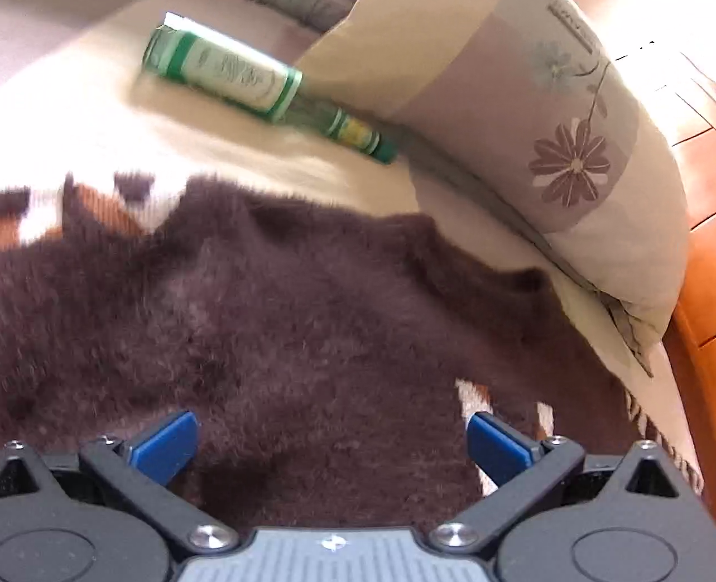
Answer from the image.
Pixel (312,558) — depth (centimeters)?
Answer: 5.3 cm.
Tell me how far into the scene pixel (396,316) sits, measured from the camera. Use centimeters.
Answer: 23.6 cm.
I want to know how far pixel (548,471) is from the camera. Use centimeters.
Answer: 7.7 cm.
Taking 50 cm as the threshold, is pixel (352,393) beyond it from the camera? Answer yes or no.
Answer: No.
